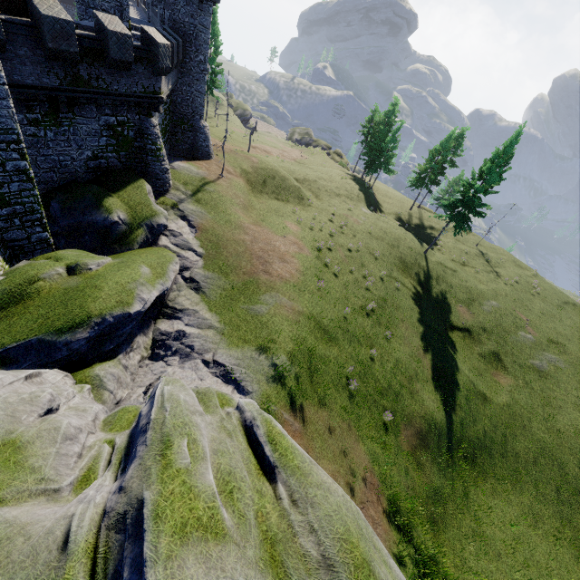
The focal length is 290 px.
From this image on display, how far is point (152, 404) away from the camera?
7062mm

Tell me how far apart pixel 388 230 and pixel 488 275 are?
632 inches

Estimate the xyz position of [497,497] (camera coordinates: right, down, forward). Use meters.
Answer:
(14.60, 14.54, 20.36)

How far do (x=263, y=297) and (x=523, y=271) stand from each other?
1799 inches

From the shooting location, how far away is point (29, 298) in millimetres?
12203

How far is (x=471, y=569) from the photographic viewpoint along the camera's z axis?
1641 cm

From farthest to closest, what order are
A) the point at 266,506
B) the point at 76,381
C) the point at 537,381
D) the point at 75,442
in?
the point at 537,381 → the point at 76,381 → the point at 75,442 → the point at 266,506

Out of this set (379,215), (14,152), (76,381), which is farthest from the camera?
(379,215)

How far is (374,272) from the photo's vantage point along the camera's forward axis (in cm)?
2942

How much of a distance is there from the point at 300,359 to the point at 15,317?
12.6 m

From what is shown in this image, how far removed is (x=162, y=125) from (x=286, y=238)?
48.3 ft

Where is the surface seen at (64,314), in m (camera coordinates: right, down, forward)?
(-9.08, 0.97, 11.70)

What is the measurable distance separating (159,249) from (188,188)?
8.27 metres

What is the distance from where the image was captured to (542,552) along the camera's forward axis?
59.9 ft

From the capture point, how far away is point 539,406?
2558 centimetres

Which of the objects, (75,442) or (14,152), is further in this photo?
(14,152)

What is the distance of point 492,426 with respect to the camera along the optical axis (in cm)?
2350

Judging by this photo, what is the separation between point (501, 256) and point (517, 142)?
24.6 m

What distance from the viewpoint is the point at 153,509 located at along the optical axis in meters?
3.57

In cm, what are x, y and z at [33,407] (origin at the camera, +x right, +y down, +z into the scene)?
(-613, 281, 694)

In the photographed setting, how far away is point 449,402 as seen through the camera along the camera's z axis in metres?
22.9

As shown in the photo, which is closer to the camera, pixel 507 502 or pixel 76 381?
pixel 76 381

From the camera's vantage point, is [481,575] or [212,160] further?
[212,160]
